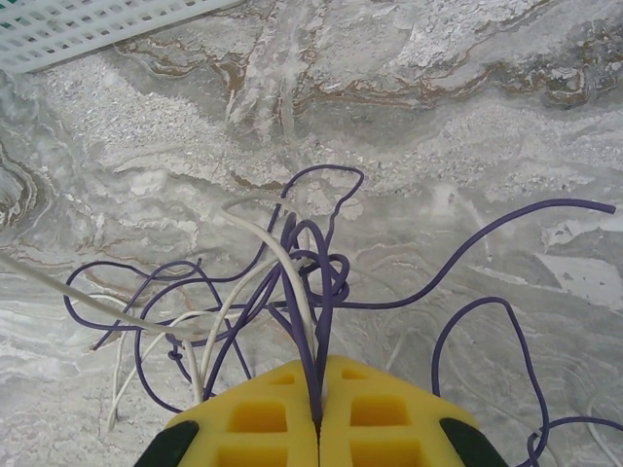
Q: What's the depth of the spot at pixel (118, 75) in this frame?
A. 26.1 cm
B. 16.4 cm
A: A
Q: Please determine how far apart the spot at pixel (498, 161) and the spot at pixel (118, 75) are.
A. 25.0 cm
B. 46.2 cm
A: A
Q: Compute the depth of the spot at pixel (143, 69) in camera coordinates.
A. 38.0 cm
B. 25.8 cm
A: B
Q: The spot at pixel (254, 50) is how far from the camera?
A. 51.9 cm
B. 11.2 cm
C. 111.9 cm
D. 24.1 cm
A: D
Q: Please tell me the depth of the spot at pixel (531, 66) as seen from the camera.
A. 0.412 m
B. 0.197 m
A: B
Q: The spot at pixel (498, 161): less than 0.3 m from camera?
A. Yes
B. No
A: A
